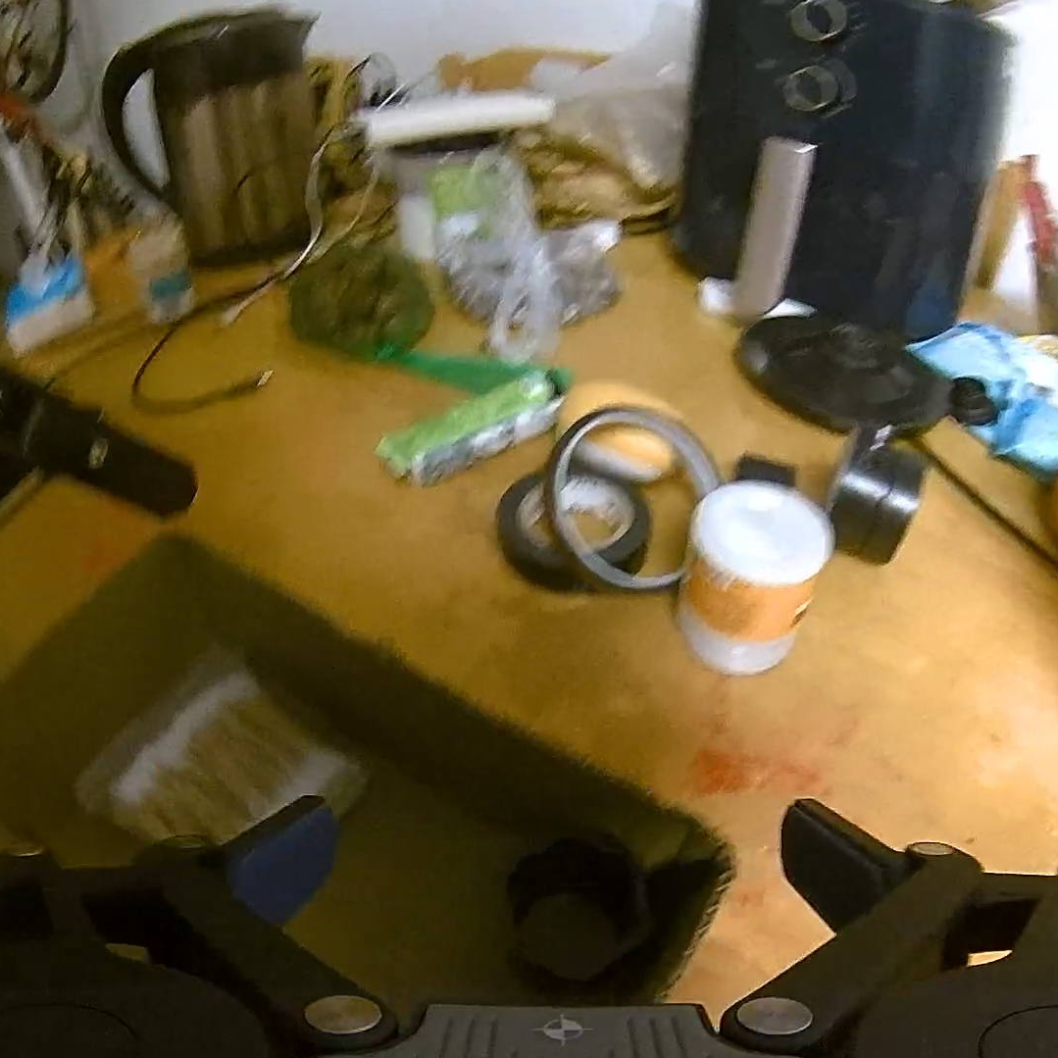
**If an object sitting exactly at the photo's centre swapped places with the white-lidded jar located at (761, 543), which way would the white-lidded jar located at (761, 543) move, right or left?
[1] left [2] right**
[1] left

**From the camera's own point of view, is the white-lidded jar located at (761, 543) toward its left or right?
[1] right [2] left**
[1] right

